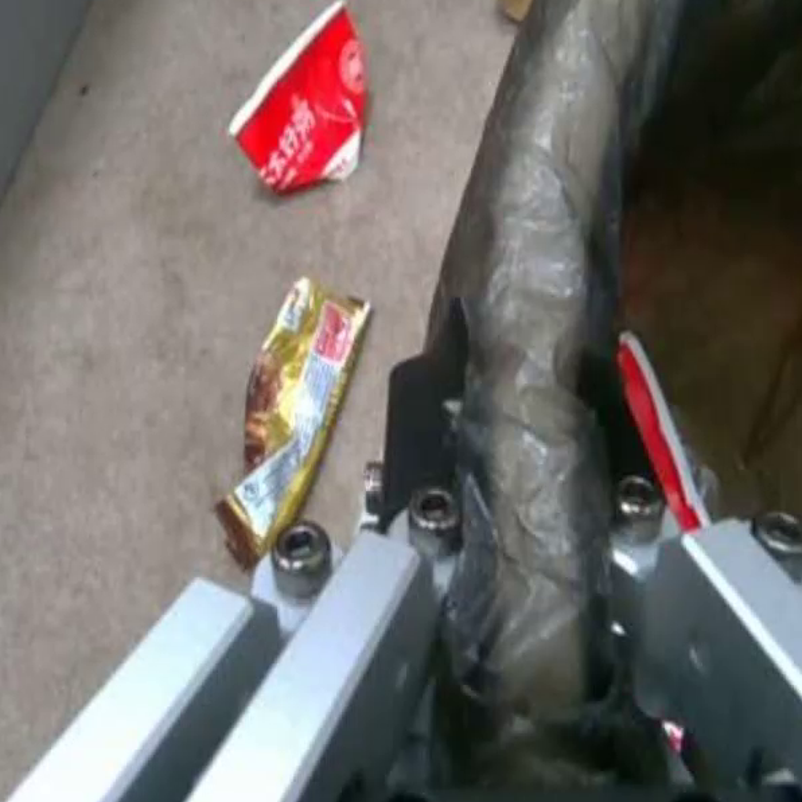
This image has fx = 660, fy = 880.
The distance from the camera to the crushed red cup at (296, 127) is 62.5 centimeters.
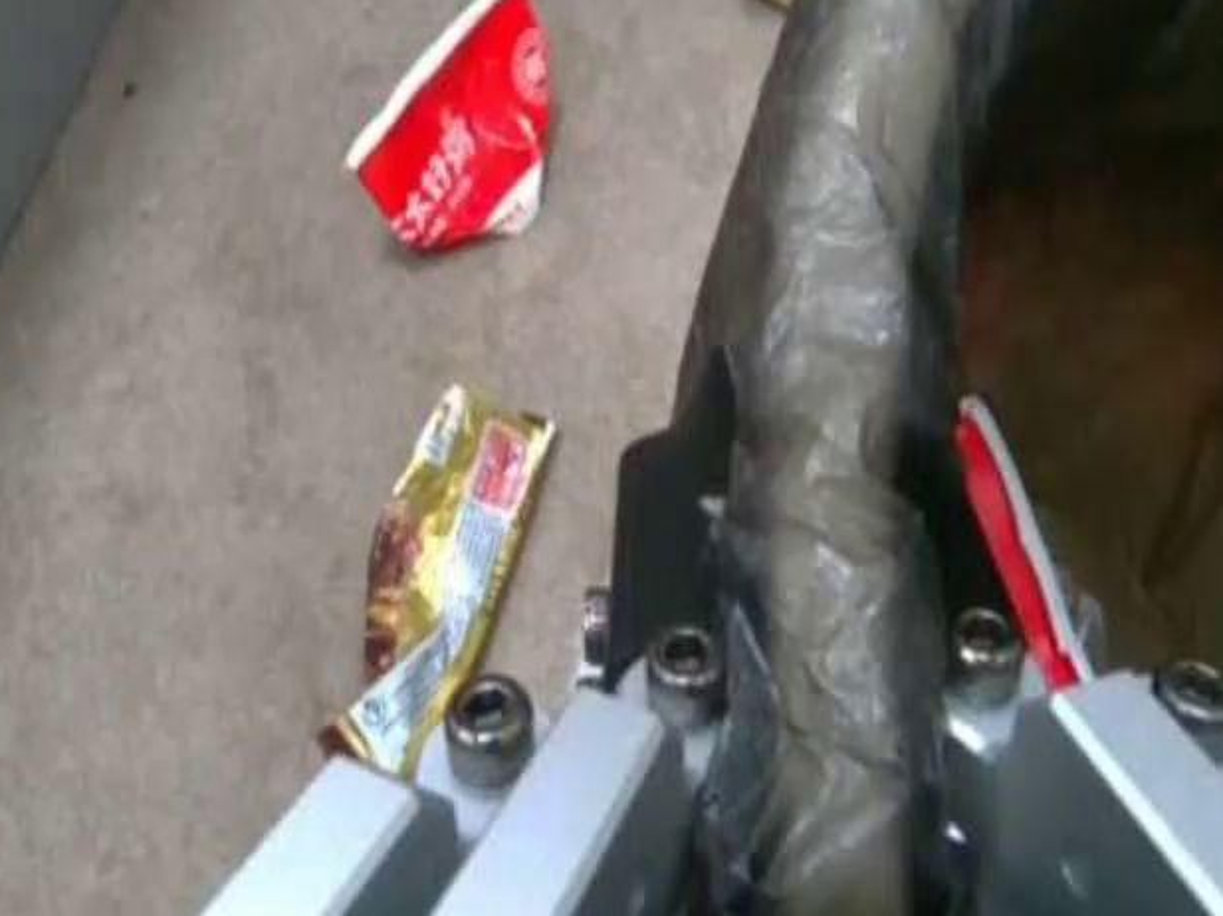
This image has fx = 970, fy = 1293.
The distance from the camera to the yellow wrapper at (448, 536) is 50.7 centimeters.
